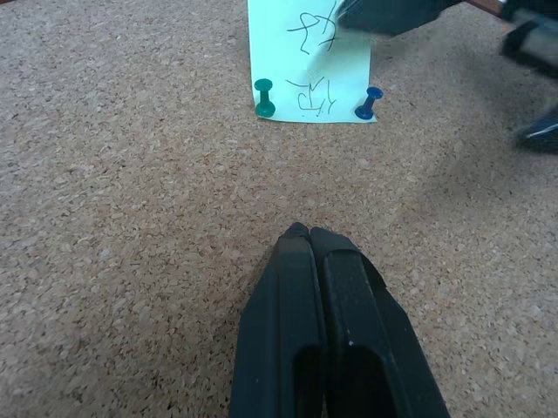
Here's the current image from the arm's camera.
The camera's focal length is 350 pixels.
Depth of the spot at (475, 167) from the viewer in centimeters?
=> 14.0 centimetres
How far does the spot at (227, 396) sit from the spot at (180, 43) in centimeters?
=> 14.3 centimetres
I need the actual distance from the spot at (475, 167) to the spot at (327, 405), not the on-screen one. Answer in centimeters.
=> 11.9 centimetres
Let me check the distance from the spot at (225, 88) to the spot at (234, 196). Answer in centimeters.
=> 5.4 centimetres
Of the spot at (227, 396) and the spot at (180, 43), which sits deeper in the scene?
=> the spot at (180, 43)
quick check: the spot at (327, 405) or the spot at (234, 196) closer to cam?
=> the spot at (327, 405)
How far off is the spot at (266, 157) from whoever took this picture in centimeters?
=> 12.5 centimetres
